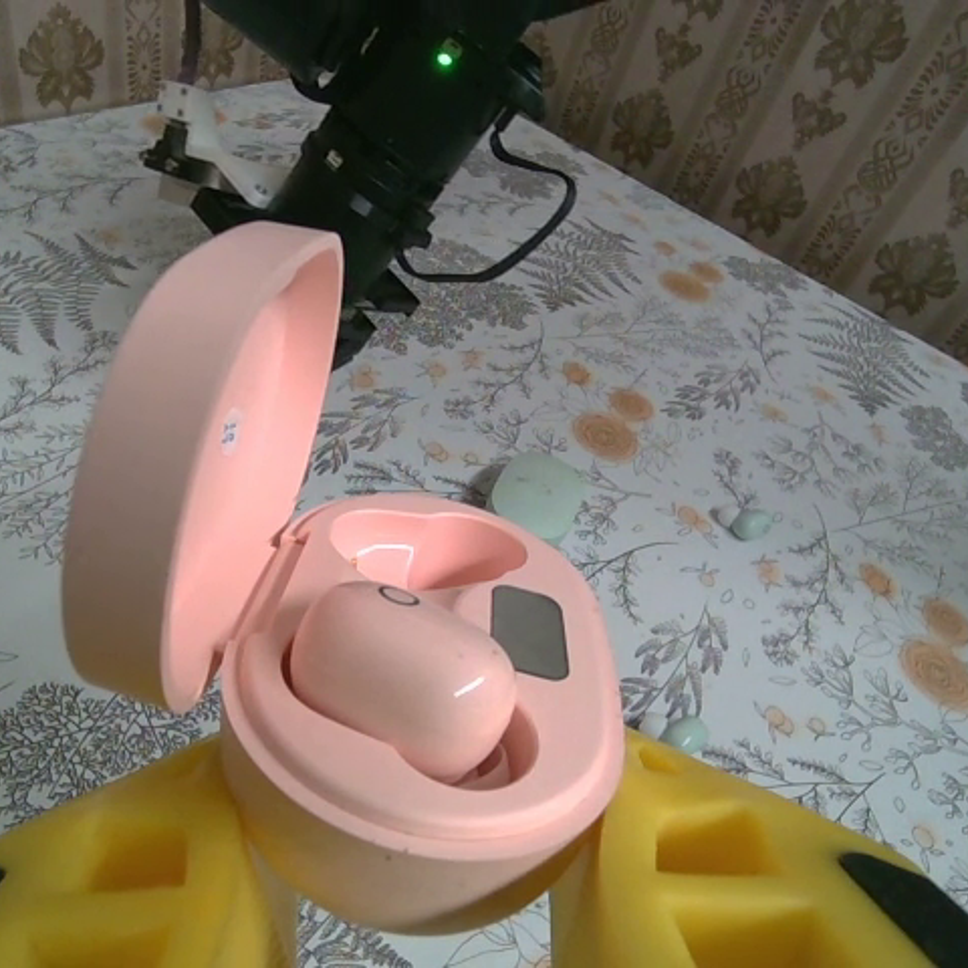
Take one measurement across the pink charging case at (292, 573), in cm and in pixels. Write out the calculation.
True span ≈ 6.0 cm
Opposite edges: (123, 339), (529, 899)
Span in the image = sqrt((529 - 123)^2 + (899 - 339)^2) = 692 px
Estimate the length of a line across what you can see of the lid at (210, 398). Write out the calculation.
True span ≈ 4.9 cm
Opposite edges: (127, 692), (261, 223)
Span in the image = sqrt((261 - 127)^2 + (692 - 223)^2) = 488 px
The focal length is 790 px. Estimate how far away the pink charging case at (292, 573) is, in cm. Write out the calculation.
Depth = focal length * true span / span in the image = 790 * 6.0 / 692 = 6.8 cm
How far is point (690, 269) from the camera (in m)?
0.62
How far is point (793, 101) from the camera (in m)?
0.67
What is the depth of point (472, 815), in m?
0.06
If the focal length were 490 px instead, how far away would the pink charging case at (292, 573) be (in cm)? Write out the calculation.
Depth = focal length * true span / span in the image = 490 * 6.0 / 692 = 4.2 cm
